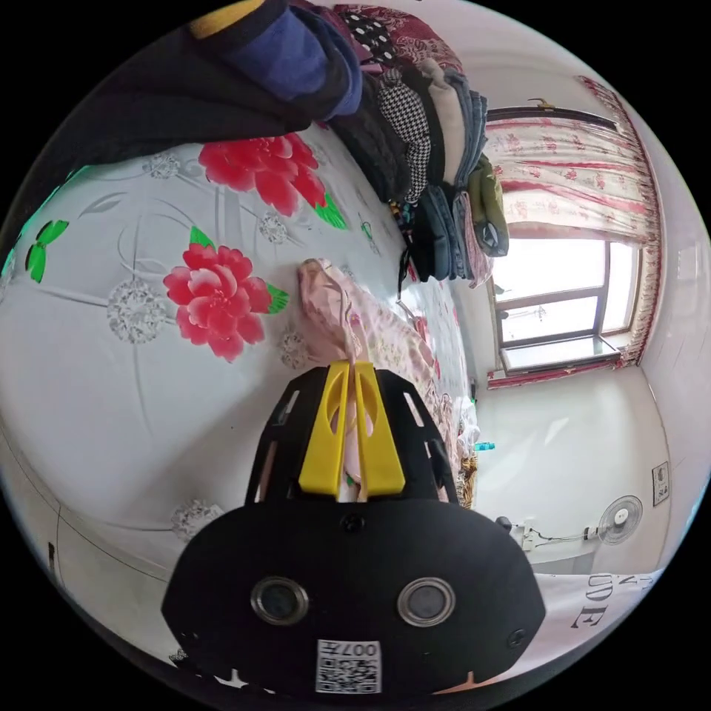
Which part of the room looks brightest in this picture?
The window

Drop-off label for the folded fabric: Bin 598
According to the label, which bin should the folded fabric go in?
Bin 598

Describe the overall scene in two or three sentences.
A black gripper with yellow fingers holds a piece of pink patterned fabric over a pale surface printed with large red flowers. A stack of folded clothes sits toward the top, and a window with patterned curtains is on the right. A round fan is near the white wall at the lower right.

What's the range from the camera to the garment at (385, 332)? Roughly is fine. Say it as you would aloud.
Thirty-one centimetres.

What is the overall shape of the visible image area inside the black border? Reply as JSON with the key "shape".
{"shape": "circle"}

